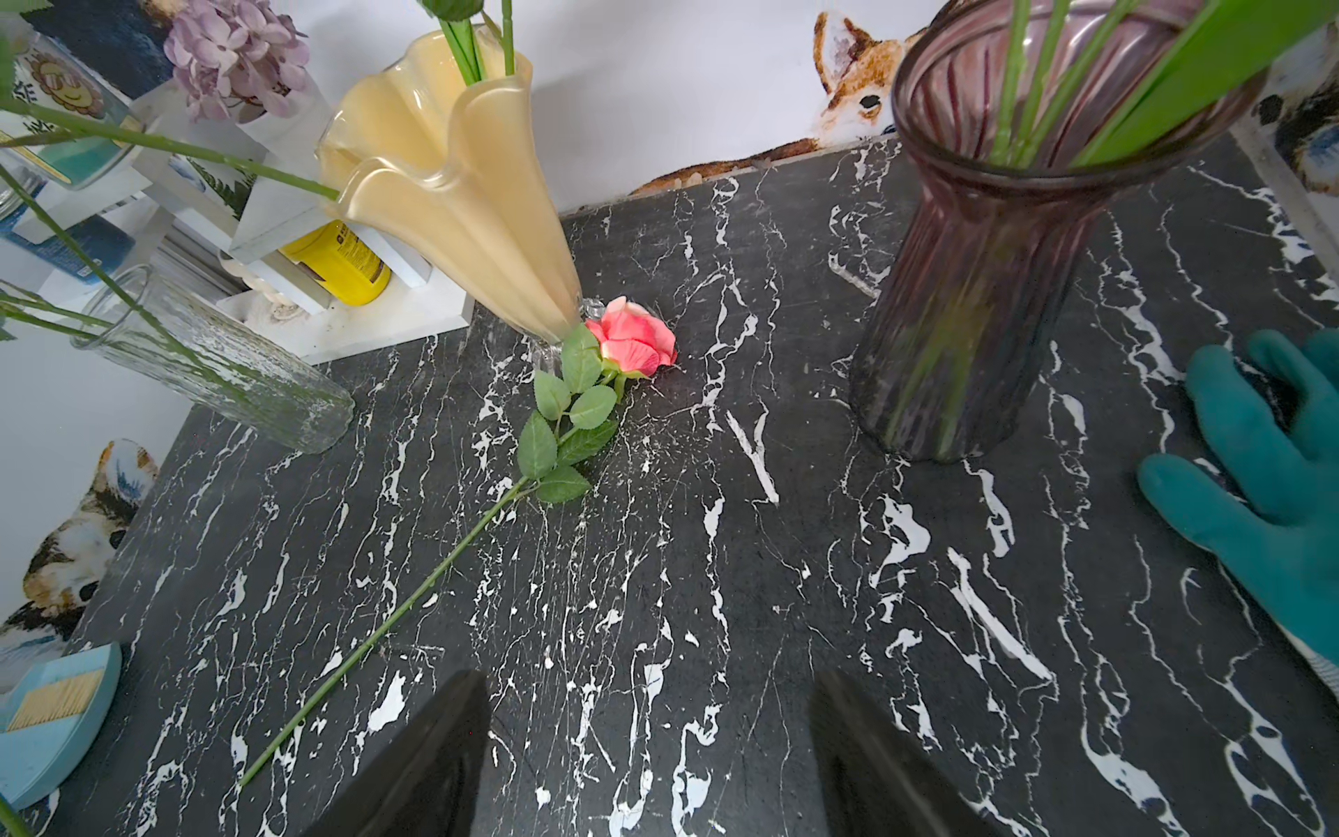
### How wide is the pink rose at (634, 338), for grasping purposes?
54 mm.

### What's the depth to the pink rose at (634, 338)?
388 mm.

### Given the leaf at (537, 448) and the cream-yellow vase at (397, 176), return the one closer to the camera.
The cream-yellow vase.

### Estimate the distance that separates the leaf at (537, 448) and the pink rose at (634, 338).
119 mm.

